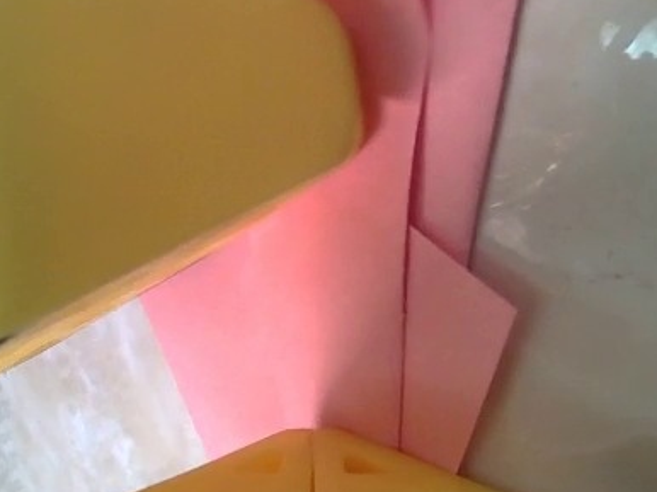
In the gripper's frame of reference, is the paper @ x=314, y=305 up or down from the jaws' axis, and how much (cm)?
2.3 cm up
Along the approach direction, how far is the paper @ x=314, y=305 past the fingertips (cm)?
0.6 cm
